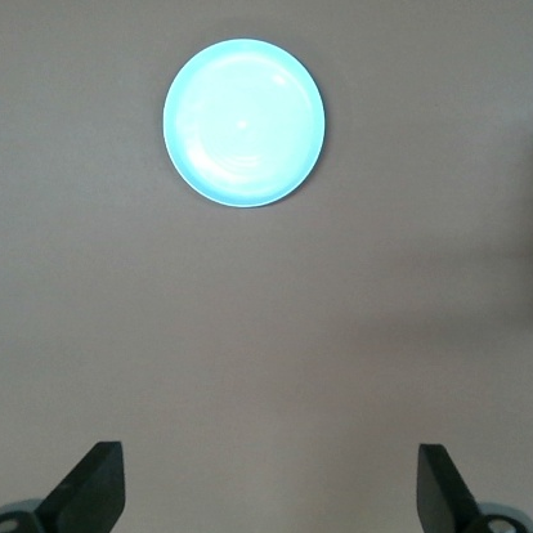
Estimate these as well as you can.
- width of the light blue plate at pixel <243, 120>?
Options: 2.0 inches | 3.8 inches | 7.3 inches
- 7.3 inches
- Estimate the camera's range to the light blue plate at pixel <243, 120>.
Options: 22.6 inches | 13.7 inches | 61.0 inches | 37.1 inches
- 22.6 inches
